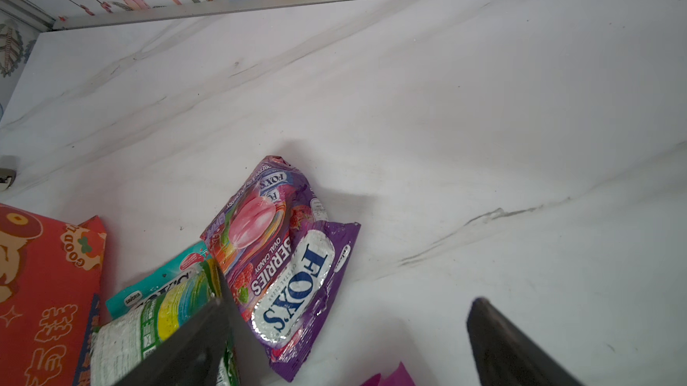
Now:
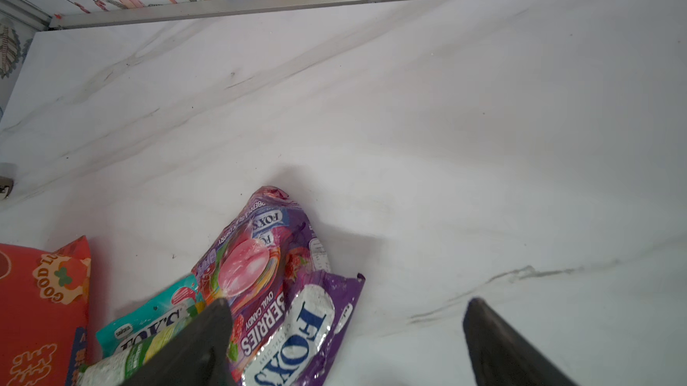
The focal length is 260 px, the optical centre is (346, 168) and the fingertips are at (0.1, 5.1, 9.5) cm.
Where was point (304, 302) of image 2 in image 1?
[308, 244]
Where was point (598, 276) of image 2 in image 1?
[555, 212]
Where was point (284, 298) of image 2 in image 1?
[290, 242]
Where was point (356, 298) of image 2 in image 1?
[353, 241]
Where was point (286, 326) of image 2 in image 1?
[292, 265]
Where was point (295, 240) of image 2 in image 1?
[298, 199]
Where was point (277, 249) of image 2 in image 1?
[282, 203]
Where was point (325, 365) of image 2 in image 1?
[326, 302]
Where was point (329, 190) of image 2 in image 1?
[327, 158]
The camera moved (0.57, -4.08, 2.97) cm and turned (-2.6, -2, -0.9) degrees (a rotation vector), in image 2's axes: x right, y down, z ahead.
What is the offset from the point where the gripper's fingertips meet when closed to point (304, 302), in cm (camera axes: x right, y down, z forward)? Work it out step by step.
Match in image 1: (308, 244)
Lens distortion: small
With the camera's turn undone = (308, 244) rotated by (2.6, 2, 0.9) degrees = (317, 231)
Disparity in y = 231 - 302 = -71 px
Pixels from centre = 231 - 168 = 63 px
Depth = (focal length * move down - pixels from centre * move ahead) / disparity = (260 * (-4.08) - 63 * 2.97) / (-71) = (-1060.8 - 187.11) / (-71) = -1247.91 / (-71) = 17.6 cm
Right of the camera ≈ -2.8 cm
Down from the camera ≈ 8.5 cm
Offset = (right, down, depth) - fingertips = (-2.8, 8.5, 17.6) - (0.1, 5.1, 9.5) = (-2.9, 3.4, 8.1) cm
If I closed now, would that point be between the fingertips? no
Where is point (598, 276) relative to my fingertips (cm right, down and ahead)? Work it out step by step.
Match in image 1: (555, 212)
Lens distortion: small
With the camera's turn undone = (555, 212) rotated by (2.6, 2, 0.9) degrees = (568, 204)
Disparity in y = 204 - 276 = -72 px
Pixels from centre = 204 - 168 = 36 px
Depth = (focal length * move down - pixels from centre * move ahead) / disparity = (260 * (-4.08) - 36 * 2.97) / (-72) = (-1060.8 - 106.92) / (-72) = -1167.72 / (-72) = 16.2 cm
Right of the camera ≈ 15.7 cm
Down from the camera ≈ 6.4 cm
Offset = (right, down, depth) - fingertips = (15.7, 6.4, 16.2) - (0.1, 5.1, 9.5) = (15.6, 1.3, 6.7) cm
If I closed now, would that point be between the fingertips? no
